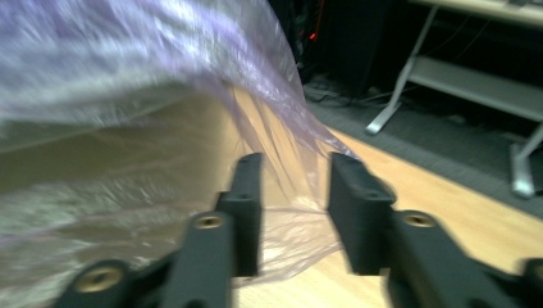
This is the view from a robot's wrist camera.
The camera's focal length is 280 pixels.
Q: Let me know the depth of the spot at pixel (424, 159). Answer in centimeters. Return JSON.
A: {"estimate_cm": 148.2}
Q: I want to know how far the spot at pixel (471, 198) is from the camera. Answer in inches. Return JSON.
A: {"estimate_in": 13.7}
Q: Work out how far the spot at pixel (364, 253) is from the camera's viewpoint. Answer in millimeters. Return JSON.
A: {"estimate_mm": 75}
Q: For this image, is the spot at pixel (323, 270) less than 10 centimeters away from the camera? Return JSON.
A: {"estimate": false}
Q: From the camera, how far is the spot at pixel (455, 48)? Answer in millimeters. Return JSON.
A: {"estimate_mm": 1614}
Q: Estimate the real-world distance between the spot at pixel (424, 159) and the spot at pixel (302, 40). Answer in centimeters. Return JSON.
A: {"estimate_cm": 104.7}
